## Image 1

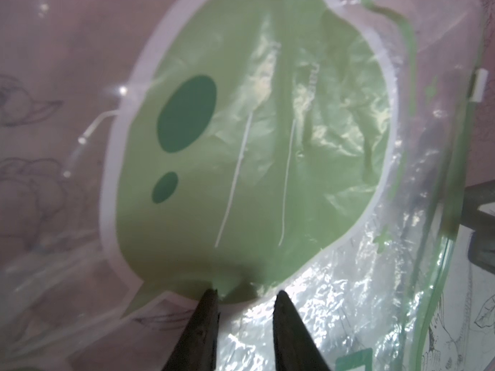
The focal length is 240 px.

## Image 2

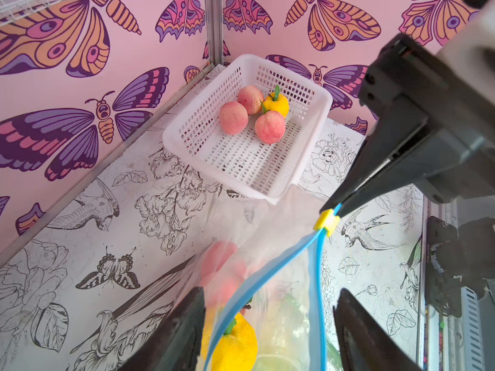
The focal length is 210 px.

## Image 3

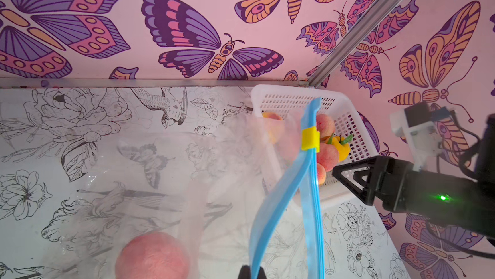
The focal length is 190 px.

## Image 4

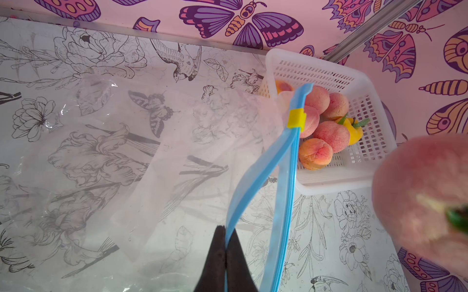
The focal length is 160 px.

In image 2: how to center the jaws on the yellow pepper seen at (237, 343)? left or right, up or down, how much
0.032 m left / 0.123 m down
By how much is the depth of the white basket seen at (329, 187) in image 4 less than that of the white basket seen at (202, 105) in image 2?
0.171 m
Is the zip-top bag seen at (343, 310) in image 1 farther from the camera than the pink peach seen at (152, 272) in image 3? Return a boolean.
false
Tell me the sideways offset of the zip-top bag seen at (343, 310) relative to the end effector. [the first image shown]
0.052 m right
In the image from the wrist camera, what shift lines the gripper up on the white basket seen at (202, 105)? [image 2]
0.149 m left / 0.021 m up
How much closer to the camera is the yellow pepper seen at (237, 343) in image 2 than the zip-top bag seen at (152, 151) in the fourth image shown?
0.096 m
